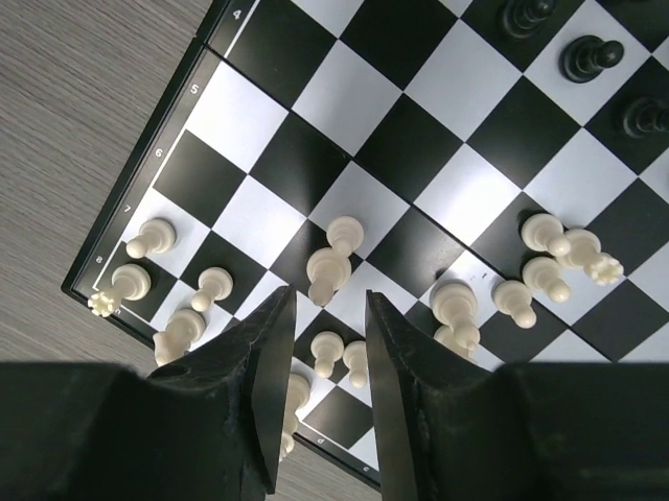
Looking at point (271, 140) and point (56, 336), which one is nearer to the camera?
point (271, 140)

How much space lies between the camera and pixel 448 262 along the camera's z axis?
0.180 m

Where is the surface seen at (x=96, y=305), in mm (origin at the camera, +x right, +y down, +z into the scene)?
(-102, 24, 173)

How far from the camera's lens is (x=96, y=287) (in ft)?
0.657

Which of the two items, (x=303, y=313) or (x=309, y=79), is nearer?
(x=309, y=79)

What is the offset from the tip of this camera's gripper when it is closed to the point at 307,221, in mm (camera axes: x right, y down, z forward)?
(-9, -30, 29)

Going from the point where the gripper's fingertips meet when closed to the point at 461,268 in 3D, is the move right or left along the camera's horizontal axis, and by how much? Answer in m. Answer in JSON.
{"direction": "right", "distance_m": 0.058}

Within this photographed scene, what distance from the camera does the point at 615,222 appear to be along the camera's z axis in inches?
6.59

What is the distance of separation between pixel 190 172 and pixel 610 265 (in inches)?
6.66

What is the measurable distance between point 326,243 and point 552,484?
6.10 inches

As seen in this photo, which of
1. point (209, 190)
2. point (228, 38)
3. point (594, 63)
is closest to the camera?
point (594, 63)

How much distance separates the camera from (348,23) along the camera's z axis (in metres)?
0.150

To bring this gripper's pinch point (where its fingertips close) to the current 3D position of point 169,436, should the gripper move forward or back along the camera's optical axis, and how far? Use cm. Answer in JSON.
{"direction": "back", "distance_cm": 10.4}

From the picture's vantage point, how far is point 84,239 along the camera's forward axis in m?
0.210

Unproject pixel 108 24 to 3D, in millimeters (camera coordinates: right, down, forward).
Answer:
(-97, -96, 172)

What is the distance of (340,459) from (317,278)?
0.124 meters

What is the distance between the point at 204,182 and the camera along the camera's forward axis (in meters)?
0.176

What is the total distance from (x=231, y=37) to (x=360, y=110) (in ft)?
0.185

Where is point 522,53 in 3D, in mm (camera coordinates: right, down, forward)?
(68, -72, 148)

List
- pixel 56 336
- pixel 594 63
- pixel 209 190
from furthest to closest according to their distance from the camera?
pixel 56 336
pixel 209 190
pixel 594 63

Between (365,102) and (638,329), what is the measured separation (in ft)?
0.521

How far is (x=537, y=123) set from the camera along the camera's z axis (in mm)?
156

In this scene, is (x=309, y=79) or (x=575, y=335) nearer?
(x=309, y=79)

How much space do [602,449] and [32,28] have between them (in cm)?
23.7

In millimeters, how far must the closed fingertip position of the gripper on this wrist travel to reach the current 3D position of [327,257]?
30

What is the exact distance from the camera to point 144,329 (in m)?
0.206

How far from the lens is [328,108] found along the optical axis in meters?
0.161
